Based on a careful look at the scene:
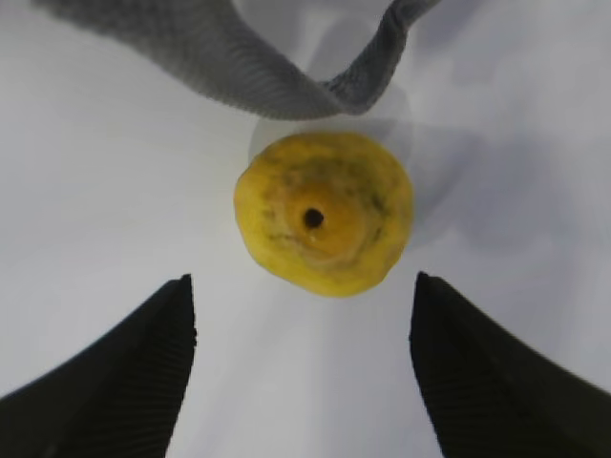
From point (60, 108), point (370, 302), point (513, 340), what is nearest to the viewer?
point (513, 340)

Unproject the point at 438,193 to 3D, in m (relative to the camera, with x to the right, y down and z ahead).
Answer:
(0.067, -0.009, 0.240)

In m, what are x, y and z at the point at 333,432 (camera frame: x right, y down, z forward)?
(0.014, 0.120, 0.256)

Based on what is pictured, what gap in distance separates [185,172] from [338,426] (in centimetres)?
15.8

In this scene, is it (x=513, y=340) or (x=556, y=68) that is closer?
(x=513, y=340)

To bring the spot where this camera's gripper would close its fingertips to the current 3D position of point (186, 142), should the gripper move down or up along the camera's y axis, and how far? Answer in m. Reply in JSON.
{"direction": "up", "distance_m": 0.057}

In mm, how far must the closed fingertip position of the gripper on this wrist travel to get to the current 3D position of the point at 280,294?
115

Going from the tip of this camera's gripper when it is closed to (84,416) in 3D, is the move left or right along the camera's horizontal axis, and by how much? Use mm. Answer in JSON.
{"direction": "left", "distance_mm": 30}

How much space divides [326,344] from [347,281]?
3.10 inches

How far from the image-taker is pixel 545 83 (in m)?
0.24

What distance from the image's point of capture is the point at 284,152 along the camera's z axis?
0.18 m

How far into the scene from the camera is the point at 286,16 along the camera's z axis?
0.686 ft

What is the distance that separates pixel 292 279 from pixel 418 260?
0.285 ft

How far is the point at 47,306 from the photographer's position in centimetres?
21.6

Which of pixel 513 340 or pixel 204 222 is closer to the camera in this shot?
pixel 513 340

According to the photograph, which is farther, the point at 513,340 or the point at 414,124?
the point at 414,124

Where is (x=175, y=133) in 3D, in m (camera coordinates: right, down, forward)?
(-0.059, -0.035, 0.211)

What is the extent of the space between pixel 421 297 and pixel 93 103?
0.16 m

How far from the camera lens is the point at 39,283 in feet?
0.70

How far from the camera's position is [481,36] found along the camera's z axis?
0.749 feet

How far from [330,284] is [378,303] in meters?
0.07

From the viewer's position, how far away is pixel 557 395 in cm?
7.0

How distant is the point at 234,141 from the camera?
21.6 cm

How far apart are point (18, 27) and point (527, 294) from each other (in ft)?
0.91

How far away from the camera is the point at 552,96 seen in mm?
240

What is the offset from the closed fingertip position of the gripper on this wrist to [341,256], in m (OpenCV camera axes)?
(0.012, -0.011, 0.030)

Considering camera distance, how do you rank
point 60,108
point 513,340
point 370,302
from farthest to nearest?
1. point 370,302
2. point 60,108
3. point 513,340
